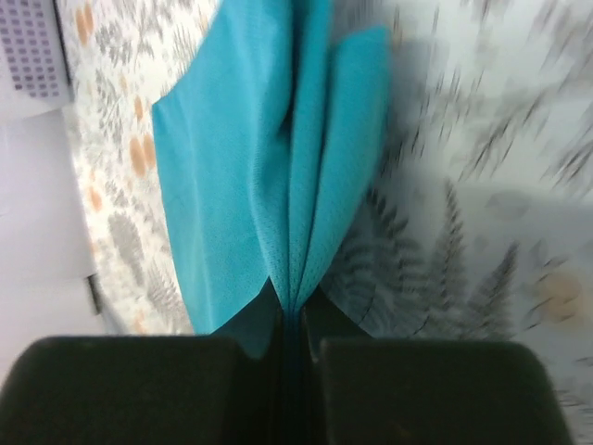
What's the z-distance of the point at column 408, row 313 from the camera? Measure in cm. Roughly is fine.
15
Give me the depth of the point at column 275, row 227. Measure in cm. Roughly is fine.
11
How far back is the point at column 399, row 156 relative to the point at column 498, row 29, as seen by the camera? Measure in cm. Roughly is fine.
3
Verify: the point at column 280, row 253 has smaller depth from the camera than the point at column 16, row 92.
Yes.
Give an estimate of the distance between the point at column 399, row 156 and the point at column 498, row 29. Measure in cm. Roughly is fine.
5
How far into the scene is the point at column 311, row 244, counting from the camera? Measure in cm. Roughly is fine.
10
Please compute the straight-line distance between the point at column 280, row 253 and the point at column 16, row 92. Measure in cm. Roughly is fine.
53
